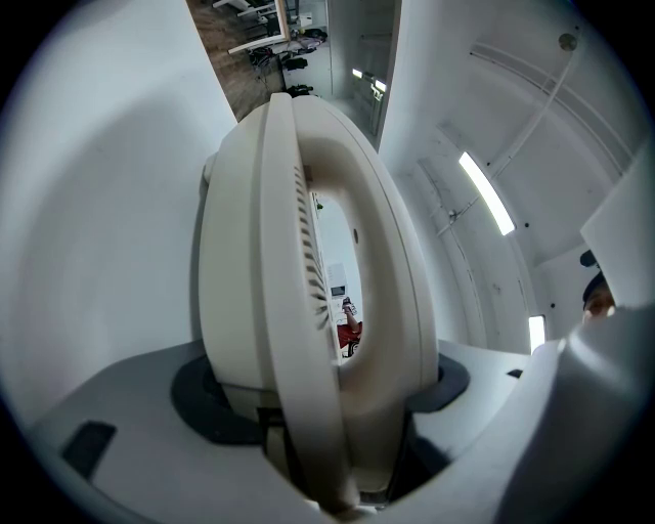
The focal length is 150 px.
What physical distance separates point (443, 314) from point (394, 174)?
3.010m

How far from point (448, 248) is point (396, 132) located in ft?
7.397

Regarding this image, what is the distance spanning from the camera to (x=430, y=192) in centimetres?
252.5

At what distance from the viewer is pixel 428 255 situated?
240.8 cm

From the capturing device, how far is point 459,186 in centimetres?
198.7

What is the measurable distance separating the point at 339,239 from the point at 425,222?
66.38 inches

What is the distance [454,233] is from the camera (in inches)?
81.65

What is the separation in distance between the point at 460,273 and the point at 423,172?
2.055m

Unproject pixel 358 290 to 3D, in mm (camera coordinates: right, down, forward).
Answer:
(511, 534, 2421)

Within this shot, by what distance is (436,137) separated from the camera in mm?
2074

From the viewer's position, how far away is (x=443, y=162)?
7.099 ft

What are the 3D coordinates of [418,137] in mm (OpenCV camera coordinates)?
(1711, -2250, 2211)

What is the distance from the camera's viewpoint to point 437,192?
7.630 feet

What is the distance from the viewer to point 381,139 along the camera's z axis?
7.486ft
